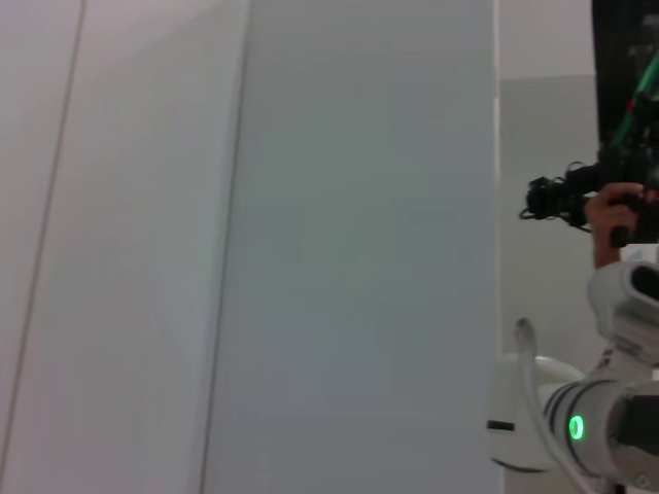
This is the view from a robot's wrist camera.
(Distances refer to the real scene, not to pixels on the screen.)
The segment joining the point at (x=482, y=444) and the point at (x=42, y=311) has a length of 518 mm.
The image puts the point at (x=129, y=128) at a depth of 632 mm.
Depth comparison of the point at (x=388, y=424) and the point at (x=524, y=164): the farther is the point at (x=524, y=164).
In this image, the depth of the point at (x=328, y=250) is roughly 821 mm.
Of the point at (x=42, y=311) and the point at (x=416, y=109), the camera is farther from the point at (x=416, y=109).
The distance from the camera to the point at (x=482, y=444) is 759 mm.
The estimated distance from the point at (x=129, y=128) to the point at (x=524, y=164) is 1363 mm.
